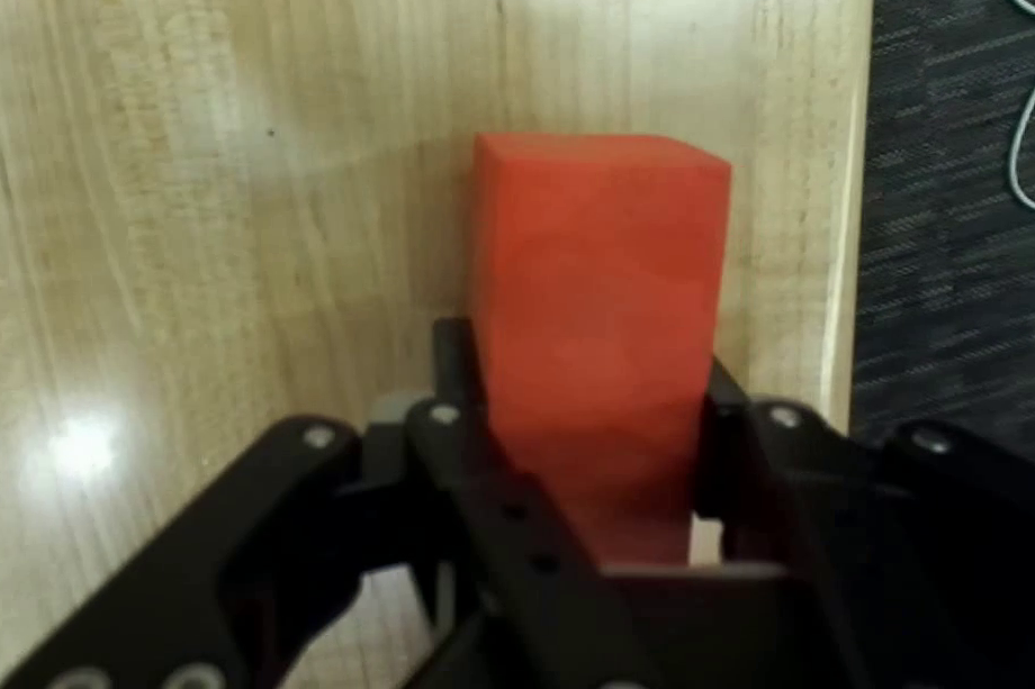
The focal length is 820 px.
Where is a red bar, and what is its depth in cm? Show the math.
Pixel: (601, 251)
Endpoints: (478, 344), (711, 352)
Apparent size = √((711 - 478)² + (352 - 344)²) = 233 px
Physical size ≈ 3.9 cm
Distance = focal length × physical size / apparent size = 820 × 3.9 / 233 = 13.7 cm
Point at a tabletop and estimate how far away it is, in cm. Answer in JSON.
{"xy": [203, 217], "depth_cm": 17.4}
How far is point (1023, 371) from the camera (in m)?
1.279
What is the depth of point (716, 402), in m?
0.135
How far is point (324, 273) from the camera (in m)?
0.178
